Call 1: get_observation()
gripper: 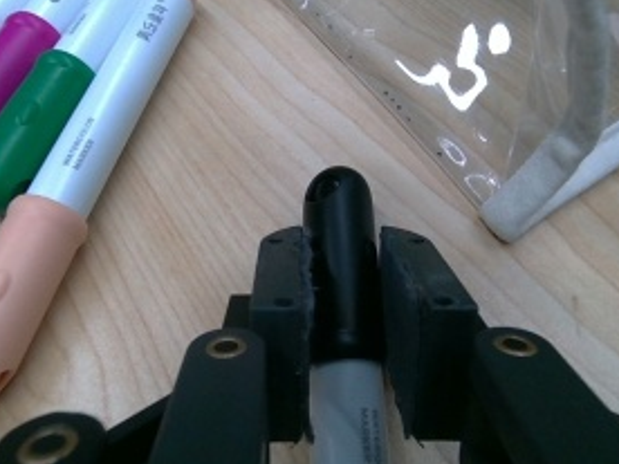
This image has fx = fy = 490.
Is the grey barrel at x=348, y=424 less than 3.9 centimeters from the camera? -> no
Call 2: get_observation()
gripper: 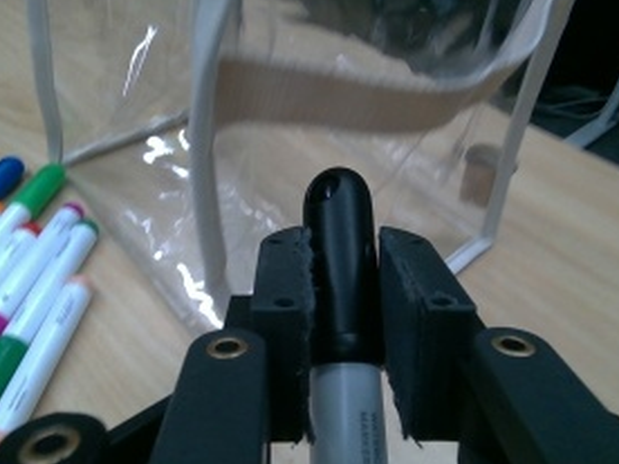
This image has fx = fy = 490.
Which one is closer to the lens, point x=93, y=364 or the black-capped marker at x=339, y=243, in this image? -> the black-capped marker at x=339, y=243
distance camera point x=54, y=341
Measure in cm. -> 23.0 centimeters
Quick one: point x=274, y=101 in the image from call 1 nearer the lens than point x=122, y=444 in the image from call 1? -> no
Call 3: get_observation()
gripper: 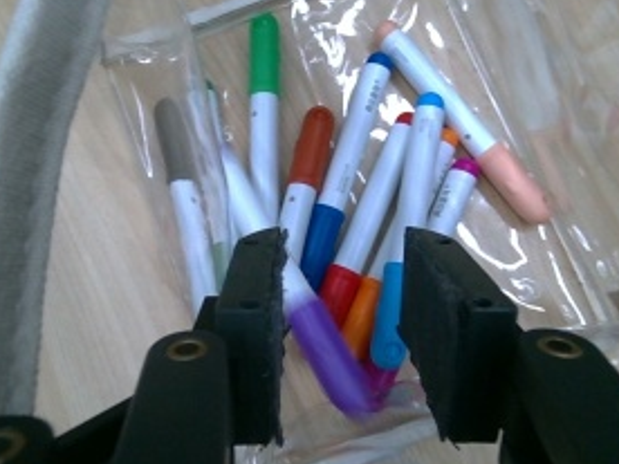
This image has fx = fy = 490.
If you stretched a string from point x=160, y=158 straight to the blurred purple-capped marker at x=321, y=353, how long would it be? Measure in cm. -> 13.0 centimeters
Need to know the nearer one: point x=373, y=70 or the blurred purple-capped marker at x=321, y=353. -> the blurred purple-capped marker at x=321, y=353
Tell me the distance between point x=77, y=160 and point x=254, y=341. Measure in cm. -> 21.4 centimeters
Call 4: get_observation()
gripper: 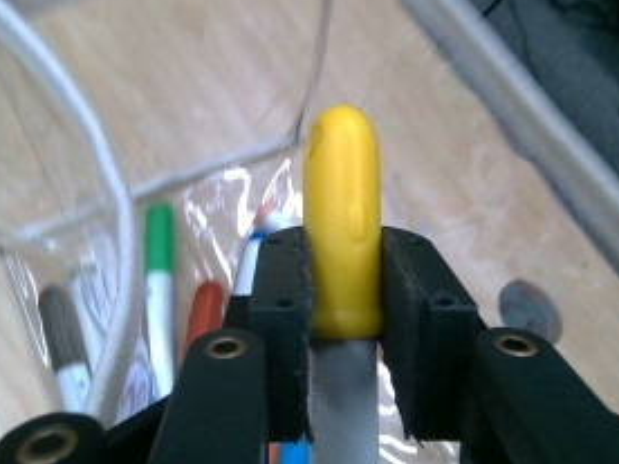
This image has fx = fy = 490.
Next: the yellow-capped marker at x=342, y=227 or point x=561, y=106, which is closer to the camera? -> the yellow-capped marker at x=342, y=227
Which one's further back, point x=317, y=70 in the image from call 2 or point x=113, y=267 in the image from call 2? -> point x=113, y=267 in the image from call 2
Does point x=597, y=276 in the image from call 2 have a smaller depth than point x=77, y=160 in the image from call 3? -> no
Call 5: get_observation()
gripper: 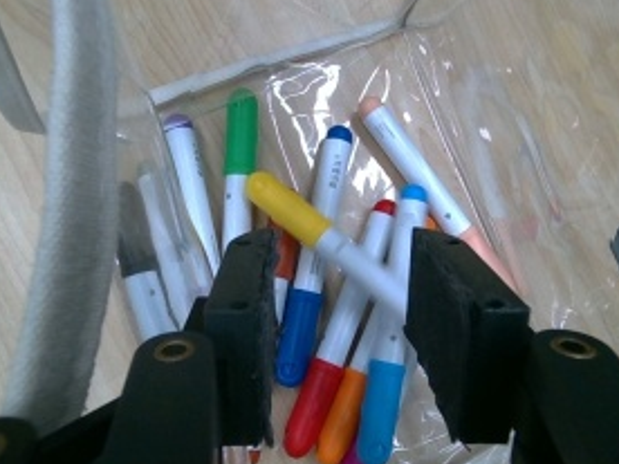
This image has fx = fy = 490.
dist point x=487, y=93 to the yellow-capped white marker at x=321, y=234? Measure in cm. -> 14.7 centimeters
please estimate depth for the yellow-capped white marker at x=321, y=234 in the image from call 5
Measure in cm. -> 22.4 centimeters
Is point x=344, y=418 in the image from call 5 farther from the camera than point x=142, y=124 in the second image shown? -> no
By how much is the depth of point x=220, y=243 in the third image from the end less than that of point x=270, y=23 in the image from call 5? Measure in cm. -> 3.9 centimeters
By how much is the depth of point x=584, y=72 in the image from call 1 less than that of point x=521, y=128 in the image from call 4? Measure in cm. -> 3.2 centimeters
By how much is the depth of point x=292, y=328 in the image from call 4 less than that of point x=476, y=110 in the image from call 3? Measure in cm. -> 19.5 centimeters
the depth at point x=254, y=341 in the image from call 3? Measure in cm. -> 7.8 centimeters
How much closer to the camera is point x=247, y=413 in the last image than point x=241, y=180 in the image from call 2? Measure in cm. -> 27.6 centimeters
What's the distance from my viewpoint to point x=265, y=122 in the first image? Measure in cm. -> 13.9 centimeters
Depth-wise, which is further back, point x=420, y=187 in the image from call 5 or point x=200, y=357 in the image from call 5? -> point x=420, y=187 in the image from call 5
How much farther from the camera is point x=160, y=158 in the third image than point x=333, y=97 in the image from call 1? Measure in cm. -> 11.0 centimeters
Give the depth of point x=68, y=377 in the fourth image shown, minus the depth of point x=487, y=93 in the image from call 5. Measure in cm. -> -4.8 centimeters
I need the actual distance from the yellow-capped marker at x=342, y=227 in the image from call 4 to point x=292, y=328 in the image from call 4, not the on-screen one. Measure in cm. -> 3.1 centimeters
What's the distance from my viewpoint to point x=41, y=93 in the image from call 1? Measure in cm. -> 12.3 centimeters
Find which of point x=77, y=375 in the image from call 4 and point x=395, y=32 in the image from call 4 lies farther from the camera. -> point x=395, y=32 in the image from call 4
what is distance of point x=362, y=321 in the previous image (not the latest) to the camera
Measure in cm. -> 9.5 centimeters
